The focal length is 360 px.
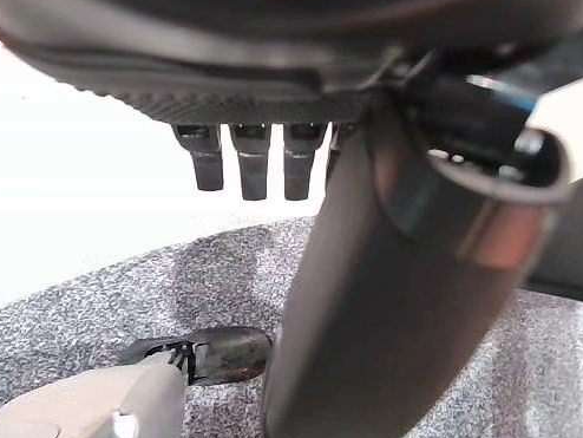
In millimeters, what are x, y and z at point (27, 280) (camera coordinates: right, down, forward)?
(-336, 78, 446)

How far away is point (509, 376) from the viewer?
1.871 ft

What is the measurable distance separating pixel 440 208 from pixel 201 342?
16.94 inches

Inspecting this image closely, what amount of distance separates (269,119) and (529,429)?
68.9 cm

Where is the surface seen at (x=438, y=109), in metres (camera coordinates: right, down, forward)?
(0.024, -0.018, 0.059)

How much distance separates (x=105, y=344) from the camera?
1.471ft

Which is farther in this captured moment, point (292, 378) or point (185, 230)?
point (185, 230)

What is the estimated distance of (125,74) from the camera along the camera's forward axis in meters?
0.06

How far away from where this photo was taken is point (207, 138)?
5.04 inches

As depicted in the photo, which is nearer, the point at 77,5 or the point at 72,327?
the point at 77,5

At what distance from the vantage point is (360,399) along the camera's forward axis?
70mm

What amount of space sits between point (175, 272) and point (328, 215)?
45.4cm

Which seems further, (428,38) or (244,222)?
(244,222)

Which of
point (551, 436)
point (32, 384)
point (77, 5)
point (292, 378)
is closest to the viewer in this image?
point (77, 5)

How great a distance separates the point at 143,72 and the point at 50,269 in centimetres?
49.5

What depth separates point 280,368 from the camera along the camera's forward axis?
0.259 ft

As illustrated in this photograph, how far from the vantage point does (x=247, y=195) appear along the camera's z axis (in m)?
0.19

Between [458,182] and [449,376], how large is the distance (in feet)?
0.12

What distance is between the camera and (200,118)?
0.266 ft

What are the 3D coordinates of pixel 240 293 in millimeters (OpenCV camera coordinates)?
(-72, 103, 495)

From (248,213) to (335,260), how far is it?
0.47m

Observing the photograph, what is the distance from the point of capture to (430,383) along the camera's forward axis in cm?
6.6

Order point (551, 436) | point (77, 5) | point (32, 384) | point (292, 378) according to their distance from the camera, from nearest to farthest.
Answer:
point (77, 5) → point (292, 378) → point (32, 384) → point (551, 436)
